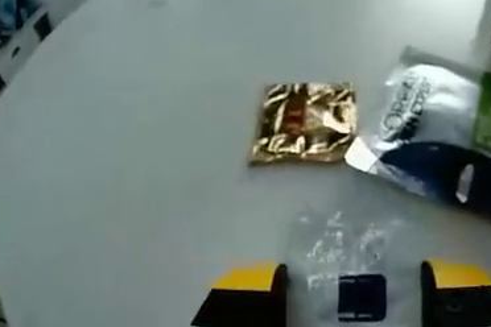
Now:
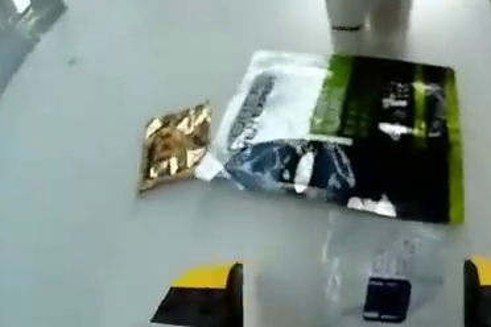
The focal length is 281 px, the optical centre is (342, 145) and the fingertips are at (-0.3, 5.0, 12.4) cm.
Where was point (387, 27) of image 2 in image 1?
out of view
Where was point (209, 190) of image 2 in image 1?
[351, 179]
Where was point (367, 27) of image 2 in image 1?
out of view
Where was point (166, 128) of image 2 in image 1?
[294, 99]
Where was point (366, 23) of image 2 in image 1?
out of view
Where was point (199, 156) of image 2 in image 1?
[344, 140]
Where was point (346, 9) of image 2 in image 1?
out of view
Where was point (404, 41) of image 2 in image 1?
out of view
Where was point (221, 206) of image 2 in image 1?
[362, 199]
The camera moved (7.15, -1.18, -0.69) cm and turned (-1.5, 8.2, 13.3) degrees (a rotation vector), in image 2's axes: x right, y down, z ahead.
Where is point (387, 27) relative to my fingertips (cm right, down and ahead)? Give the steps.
Same point in image 1: out of view, so can't triangulate
Depth by eye ~ 18.6 cm
Right of the camera ~ 3.2 cm
Down from the camera ~ -8.5 cm
From the fingertips = (right, down, depth) - fingertips = (3.2, -8.5, 18.6) - (-0.3, 5.0, 12.4) = (3.5, -13.5, 6.2) cm
Between the fingers? no
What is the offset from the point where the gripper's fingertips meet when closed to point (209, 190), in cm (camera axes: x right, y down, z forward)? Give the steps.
Same point in image 1: (351, 179)
Lens distortion: too large to triangulate
Depth by eye ~ 15.6 cm
Right of the camera ~ -8.2 cm
Down from the camera ~ 2.8 cm
From the fingertips = (right, down, depth) - fingertips = (-8.2, 2.8, 15.6) - (-0.3, 5.0, 12.4) = (-7.9, -2.2, 3.2) cm
Between the fingers? no
